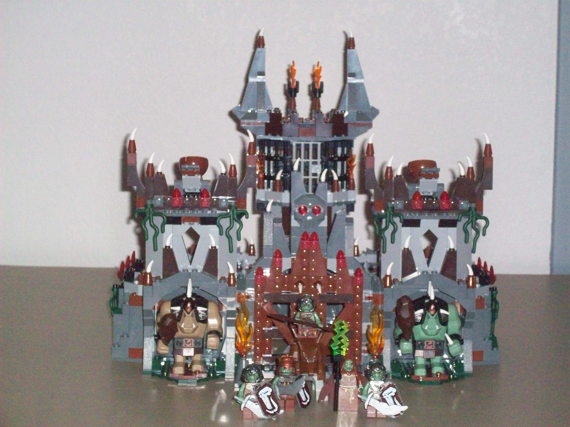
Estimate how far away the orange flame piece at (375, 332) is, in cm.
158.0
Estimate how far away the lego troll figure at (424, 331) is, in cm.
159.3
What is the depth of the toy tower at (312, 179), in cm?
166.6
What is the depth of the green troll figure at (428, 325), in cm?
159.3
